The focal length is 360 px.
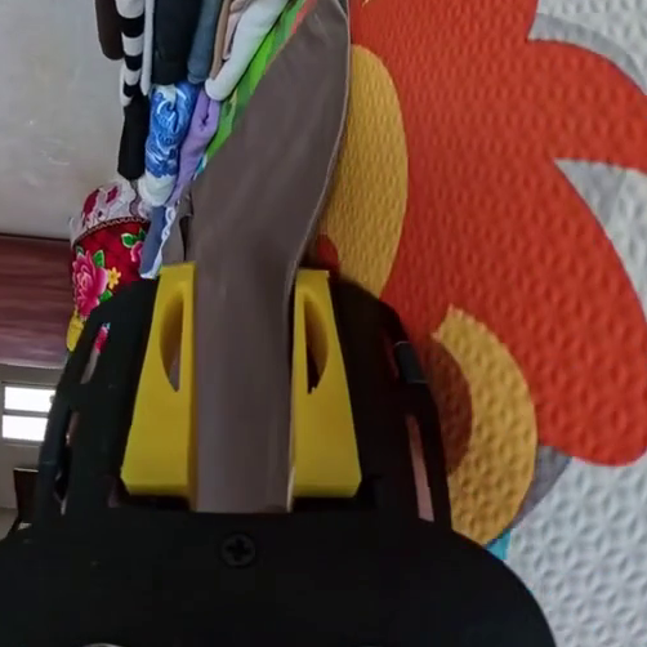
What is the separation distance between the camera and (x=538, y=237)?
0.109 meters

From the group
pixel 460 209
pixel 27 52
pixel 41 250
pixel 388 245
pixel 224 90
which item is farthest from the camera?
pixel 41 250

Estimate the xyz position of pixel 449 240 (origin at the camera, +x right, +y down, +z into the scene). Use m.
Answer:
(0.052, -0.032, 0.144)

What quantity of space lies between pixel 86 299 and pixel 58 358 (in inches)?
31.09

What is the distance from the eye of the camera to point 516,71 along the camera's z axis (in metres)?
0.105

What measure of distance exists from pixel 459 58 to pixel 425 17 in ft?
0.132

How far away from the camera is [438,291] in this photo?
14.9 cm

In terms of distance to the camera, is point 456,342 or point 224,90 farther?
point 224,90

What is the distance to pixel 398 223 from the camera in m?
0.171

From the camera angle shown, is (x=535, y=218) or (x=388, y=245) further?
(x=388, y=245)

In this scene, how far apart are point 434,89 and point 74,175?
1.738 metres

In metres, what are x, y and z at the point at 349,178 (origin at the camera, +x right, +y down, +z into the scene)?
(0.018, -0.085, 0.205)

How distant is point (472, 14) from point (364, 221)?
117mm

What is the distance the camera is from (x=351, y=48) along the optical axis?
20.0 cm

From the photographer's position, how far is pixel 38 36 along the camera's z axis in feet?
1.840

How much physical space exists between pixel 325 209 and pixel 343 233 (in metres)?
0.028

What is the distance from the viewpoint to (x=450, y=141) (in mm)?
139

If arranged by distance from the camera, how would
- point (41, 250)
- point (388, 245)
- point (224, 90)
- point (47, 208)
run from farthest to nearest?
point (41, 250) → point (47, 208) → point (224, 90) → point (388, 245)

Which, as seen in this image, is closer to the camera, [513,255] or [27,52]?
[513,255]

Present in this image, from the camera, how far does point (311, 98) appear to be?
232 millimetres

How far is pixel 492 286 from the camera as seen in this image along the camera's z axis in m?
0.126

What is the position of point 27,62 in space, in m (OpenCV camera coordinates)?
(-0.840, -0.758, 0.630)

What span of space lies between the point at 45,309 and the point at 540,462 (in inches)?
96.72
